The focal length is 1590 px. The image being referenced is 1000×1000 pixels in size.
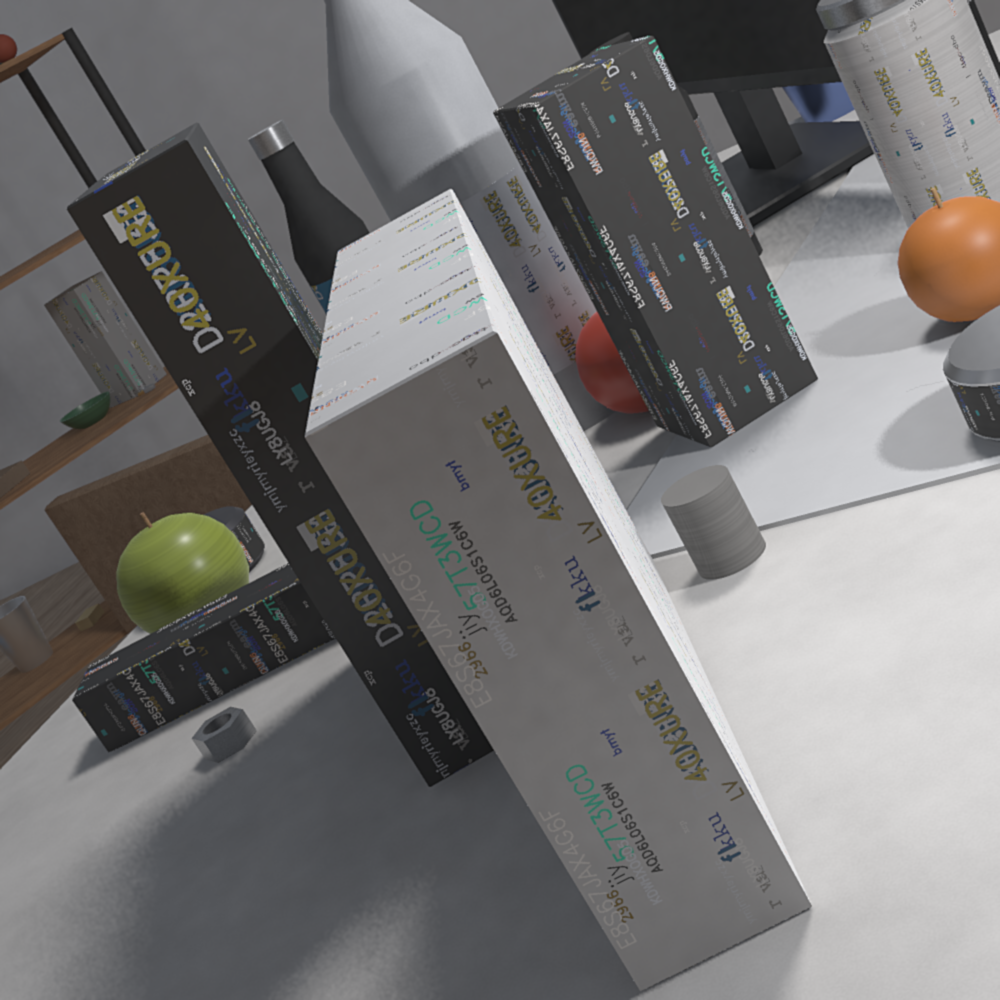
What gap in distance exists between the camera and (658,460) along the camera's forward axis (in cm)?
84.9

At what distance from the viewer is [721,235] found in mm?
797

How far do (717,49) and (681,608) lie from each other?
65.3cm

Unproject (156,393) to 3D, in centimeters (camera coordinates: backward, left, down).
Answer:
(-255.1, 55.0, -17.1)

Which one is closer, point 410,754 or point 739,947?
point 739,947

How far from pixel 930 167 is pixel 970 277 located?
154 millimetres

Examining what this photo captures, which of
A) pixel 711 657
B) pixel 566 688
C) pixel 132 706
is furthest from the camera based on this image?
pixel 132 706

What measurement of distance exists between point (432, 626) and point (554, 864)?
0.160m

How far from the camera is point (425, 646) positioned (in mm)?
631

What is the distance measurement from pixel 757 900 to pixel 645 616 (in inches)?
3.77

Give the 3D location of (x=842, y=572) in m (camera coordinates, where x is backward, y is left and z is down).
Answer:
(-0.633, -0.136, 0.029)

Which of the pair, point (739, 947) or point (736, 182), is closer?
point (739, 947)

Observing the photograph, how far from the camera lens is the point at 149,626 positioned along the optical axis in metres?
0.950

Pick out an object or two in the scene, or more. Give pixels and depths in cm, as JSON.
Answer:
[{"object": "nut", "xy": [224, 734], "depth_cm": 78.1}, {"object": "box", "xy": [200, 658], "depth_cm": 85.8}]

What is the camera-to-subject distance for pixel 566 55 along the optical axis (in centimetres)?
376.5

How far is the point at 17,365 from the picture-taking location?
13.700 feet

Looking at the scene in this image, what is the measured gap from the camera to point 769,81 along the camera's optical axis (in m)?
1.144

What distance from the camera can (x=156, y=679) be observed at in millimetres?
861
